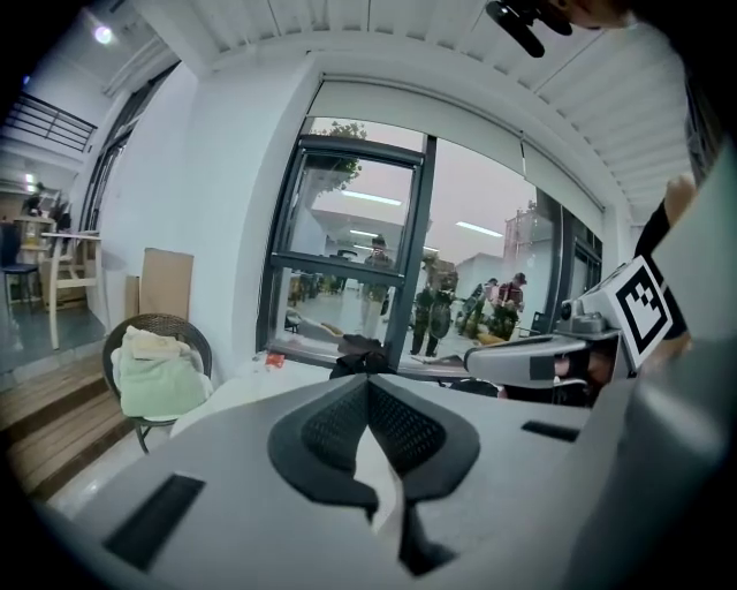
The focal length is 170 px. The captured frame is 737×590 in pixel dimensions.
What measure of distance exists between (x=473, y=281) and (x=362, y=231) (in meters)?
0.940

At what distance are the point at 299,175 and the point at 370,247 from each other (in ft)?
2.292

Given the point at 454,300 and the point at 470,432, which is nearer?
the point at 470,432

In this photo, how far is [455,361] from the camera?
53.80 inches

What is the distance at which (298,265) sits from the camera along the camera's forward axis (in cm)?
104.4

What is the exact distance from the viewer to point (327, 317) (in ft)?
4.323

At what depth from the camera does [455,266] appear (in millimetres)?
1205

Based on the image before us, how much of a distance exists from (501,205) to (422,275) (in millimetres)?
927

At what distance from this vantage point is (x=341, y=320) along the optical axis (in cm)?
131.9

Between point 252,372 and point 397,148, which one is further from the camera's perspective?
point 397,148

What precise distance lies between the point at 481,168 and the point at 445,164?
0.339 metres

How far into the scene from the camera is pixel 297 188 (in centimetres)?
102.6

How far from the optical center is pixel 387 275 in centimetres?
106.7

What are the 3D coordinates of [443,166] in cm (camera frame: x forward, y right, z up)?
(103.3, 55.7, 90.1)

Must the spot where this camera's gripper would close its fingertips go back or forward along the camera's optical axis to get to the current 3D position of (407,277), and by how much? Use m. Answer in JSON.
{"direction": "forward", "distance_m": 0.927}

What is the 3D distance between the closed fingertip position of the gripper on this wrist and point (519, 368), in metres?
0.111

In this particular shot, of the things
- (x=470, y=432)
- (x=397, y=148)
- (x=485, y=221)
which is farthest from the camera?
(x=485, y=221)

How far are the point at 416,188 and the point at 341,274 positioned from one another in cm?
75.3

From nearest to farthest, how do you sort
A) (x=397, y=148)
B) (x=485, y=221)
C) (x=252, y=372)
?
(x=252, y=372) → (x=397, y=148) → (x=485, y=221)

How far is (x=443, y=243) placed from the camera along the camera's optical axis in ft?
3.763

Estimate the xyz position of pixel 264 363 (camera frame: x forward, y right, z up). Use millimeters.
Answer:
(971, -653, -462)

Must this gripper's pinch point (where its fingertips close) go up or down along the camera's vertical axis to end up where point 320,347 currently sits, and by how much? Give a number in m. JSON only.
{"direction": "down", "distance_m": 0.392}

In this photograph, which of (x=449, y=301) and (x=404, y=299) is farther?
(x=449, y=301)

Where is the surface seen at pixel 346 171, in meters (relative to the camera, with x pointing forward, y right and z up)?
(1.036, -0.139, 0.816)

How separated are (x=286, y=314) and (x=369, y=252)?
0.817 meters

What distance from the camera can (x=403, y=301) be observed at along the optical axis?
1.068 metres

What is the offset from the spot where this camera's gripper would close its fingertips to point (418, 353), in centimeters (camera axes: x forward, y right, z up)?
(121.3, 41.0, -44.5)
